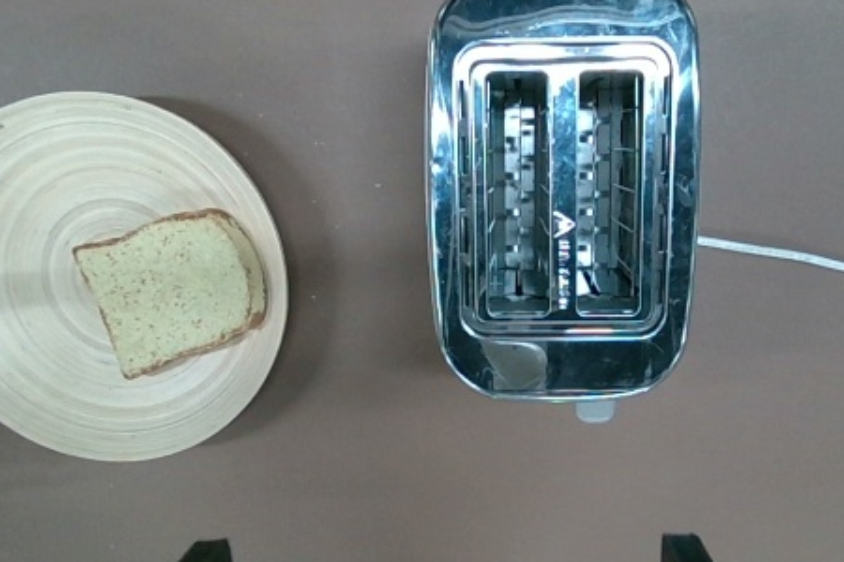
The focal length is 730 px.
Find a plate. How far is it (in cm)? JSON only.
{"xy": [55, 171], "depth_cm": 57.3}
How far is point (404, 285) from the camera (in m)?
0.60
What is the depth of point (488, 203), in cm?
41.9
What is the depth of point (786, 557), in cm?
63.9
